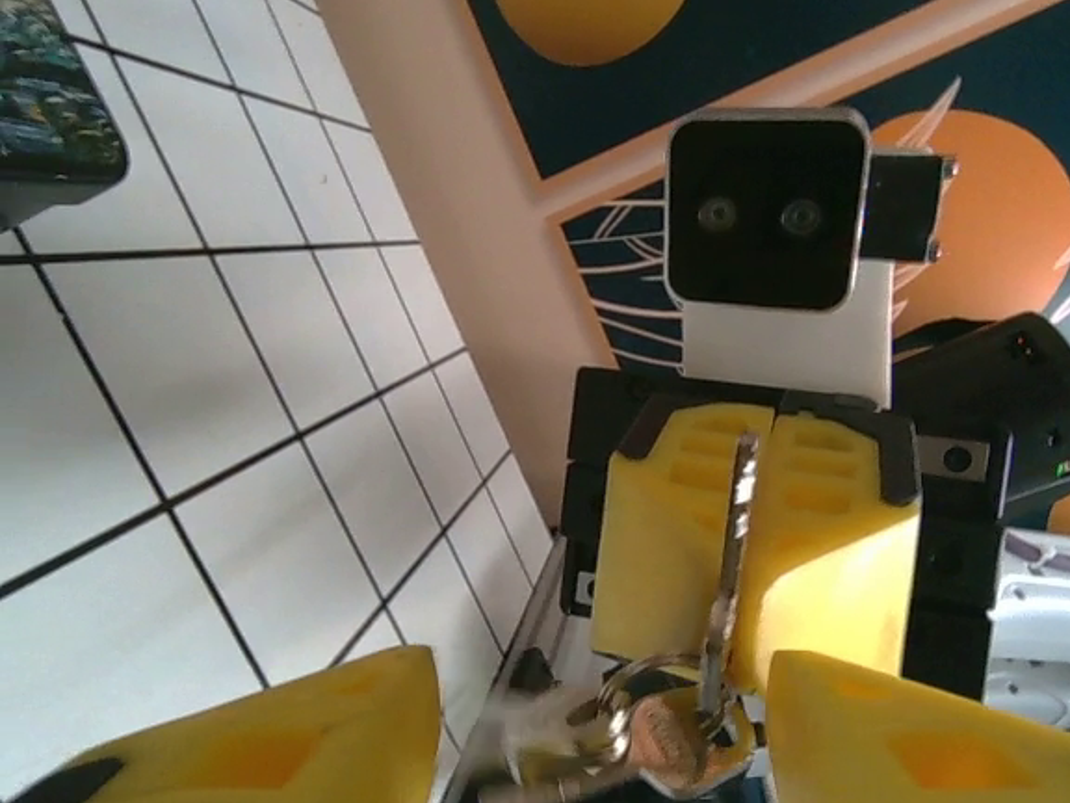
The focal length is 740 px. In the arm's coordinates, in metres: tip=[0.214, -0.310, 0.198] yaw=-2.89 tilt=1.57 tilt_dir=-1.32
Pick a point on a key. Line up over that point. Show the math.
Key: pixel (740, 506)
Going straight down, the gripper lands at: (602, 684)
Offset right in the picture ≈ -0.003 m
Offset up in the picture ≈ 0.022 m
Picture right, in the arm's axes = (cos(yaw), sin(yaw)) = (cos(-2.89), sin(-2.89)) = (-0.969, -0.249)
Picture up, in the arm's axes = (-sin(yaw), cos(yaw)) = (0.249, -0.969)
Move = offset right × picture right + offset up × picture up = -0.003 × (-0.969, -0.249) + 0.022 × (0.249, -0.969) = (0.008, -0.021) m
New position = tip + move = (0.214, -0.310) + (0.008, -0.021) = (0.222, -0.331) m
Distance to move = √(0.008² + (-0.021)²) = 0.022 m
Lined up before the move (within 0.02 m)? 0.022 ≥ 0.02, so no
